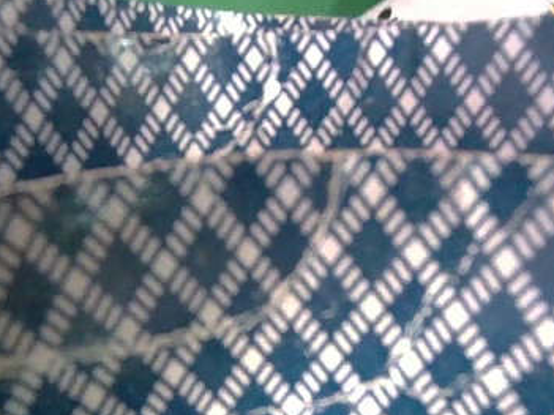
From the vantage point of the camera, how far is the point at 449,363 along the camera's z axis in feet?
0.132

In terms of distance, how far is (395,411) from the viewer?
42 mm

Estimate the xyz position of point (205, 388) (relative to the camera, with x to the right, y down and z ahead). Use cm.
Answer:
(-0.5, 1.3, 4.2)

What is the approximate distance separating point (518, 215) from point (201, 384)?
0.023 meters

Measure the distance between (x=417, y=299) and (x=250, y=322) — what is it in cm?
1.1

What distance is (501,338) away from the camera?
3.9 centimetres

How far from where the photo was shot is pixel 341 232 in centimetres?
4.1

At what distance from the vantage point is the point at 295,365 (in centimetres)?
4.3

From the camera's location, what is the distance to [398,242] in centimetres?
4.0

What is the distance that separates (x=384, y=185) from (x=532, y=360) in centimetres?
1.4

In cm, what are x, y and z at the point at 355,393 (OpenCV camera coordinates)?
(0.5, 1.3, 4.3)

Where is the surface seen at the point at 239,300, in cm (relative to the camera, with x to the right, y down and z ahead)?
(-0.3, 0.6, 4.2)

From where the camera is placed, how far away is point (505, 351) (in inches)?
1.51

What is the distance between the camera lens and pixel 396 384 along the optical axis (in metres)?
0.042

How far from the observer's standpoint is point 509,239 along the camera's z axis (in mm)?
38
